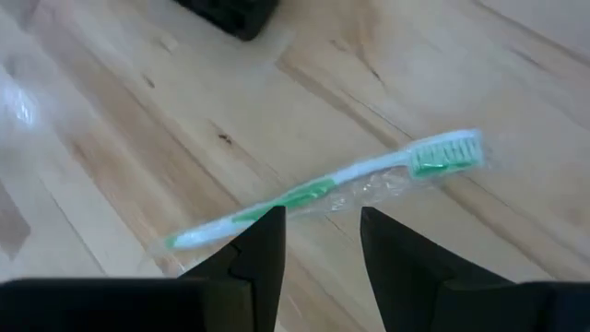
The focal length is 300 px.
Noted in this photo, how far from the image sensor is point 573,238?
0.117 meters

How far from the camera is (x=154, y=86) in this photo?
0.209 meters

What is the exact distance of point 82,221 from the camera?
241 millimetres

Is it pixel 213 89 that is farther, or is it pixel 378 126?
pixel 213 89

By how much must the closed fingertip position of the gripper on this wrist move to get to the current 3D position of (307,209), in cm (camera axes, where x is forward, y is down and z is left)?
(5.3, 0.4, 0.4)

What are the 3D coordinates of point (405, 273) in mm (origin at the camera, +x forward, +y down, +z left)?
(71, 25, -26)

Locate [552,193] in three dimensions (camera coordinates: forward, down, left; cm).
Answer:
(12.0, 1.0, -10.4)

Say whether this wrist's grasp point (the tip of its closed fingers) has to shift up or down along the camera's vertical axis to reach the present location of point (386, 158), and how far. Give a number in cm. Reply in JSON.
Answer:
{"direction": "up", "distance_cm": 2.3}

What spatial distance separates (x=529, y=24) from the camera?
12.3cm

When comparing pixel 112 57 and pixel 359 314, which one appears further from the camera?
pixel 112 57

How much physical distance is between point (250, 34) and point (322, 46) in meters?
0.041

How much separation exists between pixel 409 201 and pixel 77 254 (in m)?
0.259

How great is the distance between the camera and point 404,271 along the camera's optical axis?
2.81 inches

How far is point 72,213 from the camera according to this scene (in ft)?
0.808

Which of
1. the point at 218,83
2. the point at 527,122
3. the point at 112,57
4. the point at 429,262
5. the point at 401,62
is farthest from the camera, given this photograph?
the point at 112,57

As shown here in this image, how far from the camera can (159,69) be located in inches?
8.13

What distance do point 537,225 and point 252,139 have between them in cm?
14.2

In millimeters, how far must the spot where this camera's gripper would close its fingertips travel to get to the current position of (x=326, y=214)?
49

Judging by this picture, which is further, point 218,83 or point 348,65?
point 218,83

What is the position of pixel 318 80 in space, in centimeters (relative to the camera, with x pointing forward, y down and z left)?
(16.0, -4.6, -1.2)

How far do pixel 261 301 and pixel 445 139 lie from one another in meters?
0.108

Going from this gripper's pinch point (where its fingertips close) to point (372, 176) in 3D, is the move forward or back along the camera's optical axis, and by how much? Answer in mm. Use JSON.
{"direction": "forward", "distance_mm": 39}

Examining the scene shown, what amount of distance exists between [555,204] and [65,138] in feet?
1.071

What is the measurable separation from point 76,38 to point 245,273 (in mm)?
280

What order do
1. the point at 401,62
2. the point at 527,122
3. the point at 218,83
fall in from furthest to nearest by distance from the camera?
the point at 218,83
the point at 401,62
the point at 527,122

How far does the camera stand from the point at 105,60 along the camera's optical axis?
230 millimetres

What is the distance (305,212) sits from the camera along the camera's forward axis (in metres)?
0.163
